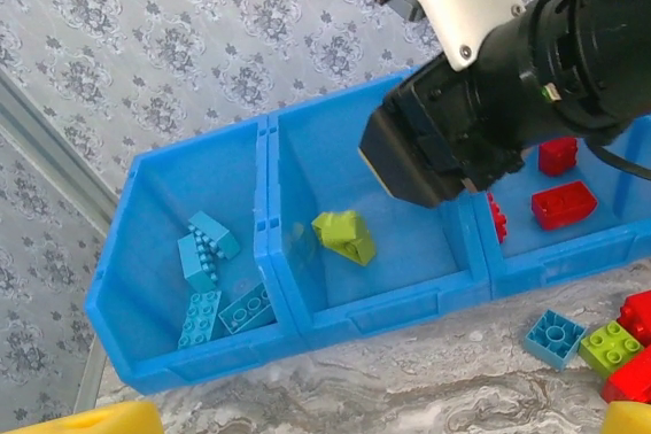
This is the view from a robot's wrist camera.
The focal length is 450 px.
(1) In the image, which direction should the light blue studded plastic brick @ (208, 231) be nudged to increase its distance from the green brick @ (609, 348), right or left?
Solution: left
(2) Suppose the green brick @ (609, 348) is pushed on its right side, camera view. Does it slide toward the light blue studded plastic brick @ (208, 231)?
Solution: yes
(3) Would the light blue studded plastic brick @ (208, 231) need a longer hook than the green brick @ (609, 348) to pull it in to the camera?
Solution: yes
